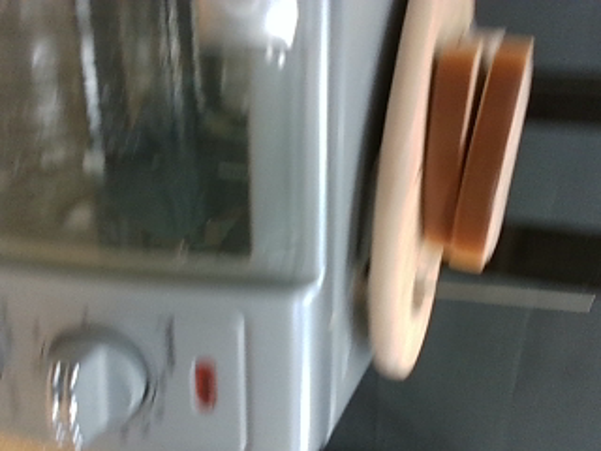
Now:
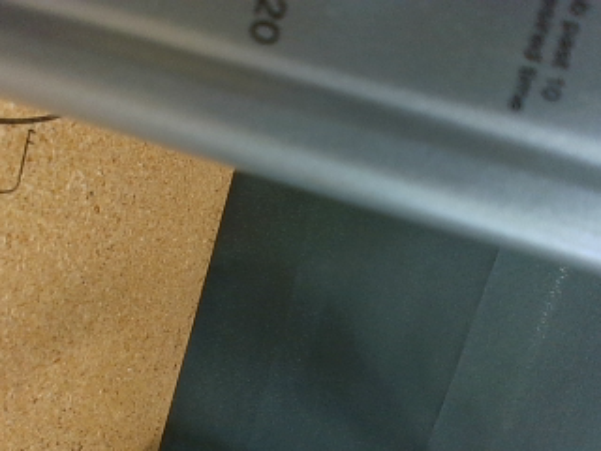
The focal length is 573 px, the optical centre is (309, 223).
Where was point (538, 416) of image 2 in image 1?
[440, 376]
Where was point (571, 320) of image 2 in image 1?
[446, 307]
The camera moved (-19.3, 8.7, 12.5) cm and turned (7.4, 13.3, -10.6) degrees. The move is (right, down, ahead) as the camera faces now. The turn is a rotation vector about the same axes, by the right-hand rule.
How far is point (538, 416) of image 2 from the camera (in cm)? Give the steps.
In image 1: (440, 376)
Lens distortion: small
Without the rotation = (440, 376) rotated by (-7.4, -13.3, 10.6) degrees = (270, 464)
Parallax in x = 270 − 538 = -268 px
Pixels from centre = 270 − 309 = -39 px
Depth = (focal length × move right − pixels from centre × move ahead) / parallax = (573 × (-19.3) − (-39) × 12.5) / (-268) = (-11058.9 − (-487.5)) / (-268) = -10571.4 / (-268) = 39.4 cm
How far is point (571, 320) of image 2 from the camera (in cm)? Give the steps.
In image 1: (446, 307)
Lens distortion: small
Without the rotation = (446, 307) rotated by (-7.4, -13.3, 10.6) degrees = (288, 393)
Parallax in x = 288 − 571 = -283 px
Pixels from centre = 288 − 309 = -21 px
Depth = (focal length × move right − pixels from centre × move ahead) / parallax = (573 × (-19.3) − (-21) × 12.5) / (-283) = (-11058.9 − (-262.5)) / (-283) = -10796.4 / (-283) = 38.1 cm
